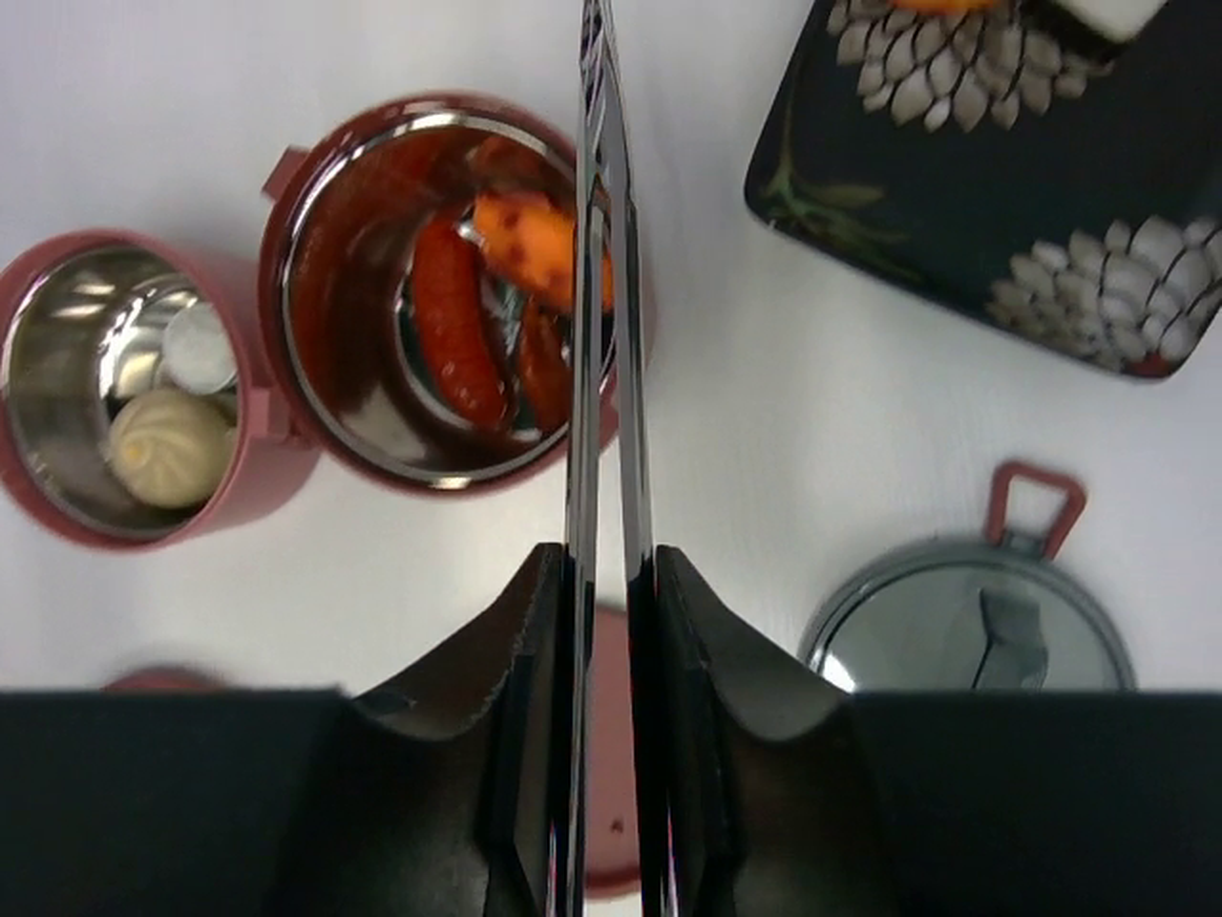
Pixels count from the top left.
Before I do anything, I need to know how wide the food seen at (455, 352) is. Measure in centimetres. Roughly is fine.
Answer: I'd say 3 centimetres.
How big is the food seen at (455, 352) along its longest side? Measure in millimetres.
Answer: I make the food seen at (455, 352) about 94 millimetres.
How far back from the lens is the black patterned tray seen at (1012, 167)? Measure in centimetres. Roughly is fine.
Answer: It's roughly 31 centimetres from the lens.
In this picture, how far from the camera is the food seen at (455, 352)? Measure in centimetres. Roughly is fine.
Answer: Somewhere near 33 centimetres.
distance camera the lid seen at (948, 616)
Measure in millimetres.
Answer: Somewhere near 327 millimetres.
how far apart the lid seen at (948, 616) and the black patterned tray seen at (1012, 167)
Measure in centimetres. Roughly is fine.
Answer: About 19 centimetres.
